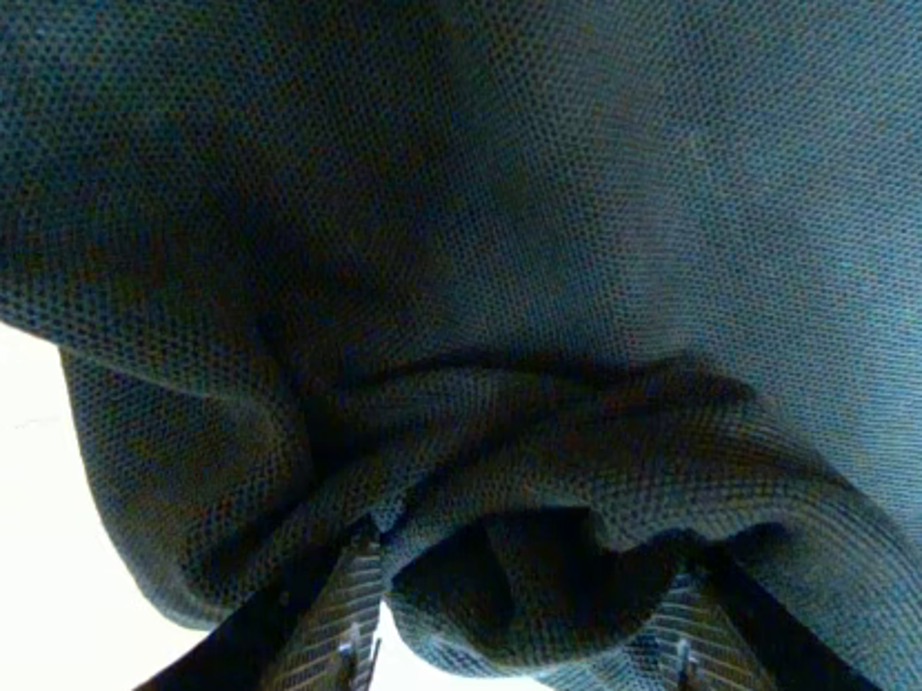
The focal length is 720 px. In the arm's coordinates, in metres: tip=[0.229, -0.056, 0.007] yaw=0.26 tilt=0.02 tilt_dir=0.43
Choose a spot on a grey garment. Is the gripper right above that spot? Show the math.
Grey garment: pixel (385, 163)
Going straight down, the gripper lands at: (518, 555)
Error right in the picture ≈ -0.016 m
Error up in the picture ≈ 0.049 m
Picture right, in the arm's axes = (cos(yaw), sin(yaw)) = (cos(0.26), sin(0.26)) = (0.966, 0.257)
Picture up, in the arm's axes = (-sin(yaw), cos(yaw)) = (-0.257, 0.966)
Move = error right * picture right + error up * picture up = -0.016 * (0.966, 0.257) + 0.049 * (-0.257, 0.966) = (-0.028, 0.043) m
Target = tip + move = (0.229, -0.056) + (-0.028, 0.043) = (0.201, -0.013) m
Distance to move = sqrt((-0.028)^2 + 0.043^2) = 0.051 m
Lined up (within 0.02 m)? 0.051 >= 0.02, so no
